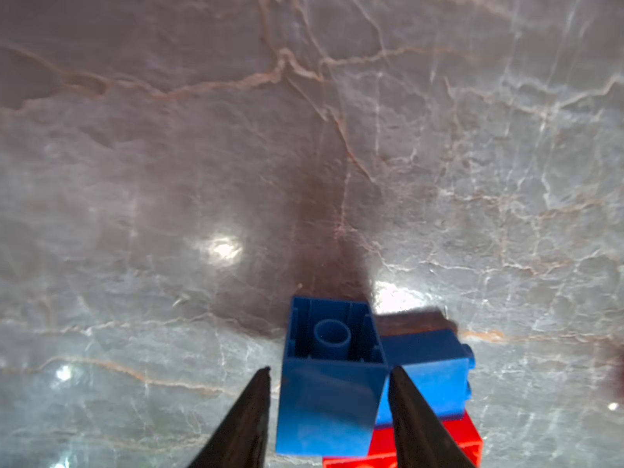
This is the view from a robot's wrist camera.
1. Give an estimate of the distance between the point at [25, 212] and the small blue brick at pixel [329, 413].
About 12.1 centimeters.
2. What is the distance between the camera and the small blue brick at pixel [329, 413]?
Looks like 8.4 centimeters.
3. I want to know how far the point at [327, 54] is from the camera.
It's 7.9 centimeters away.
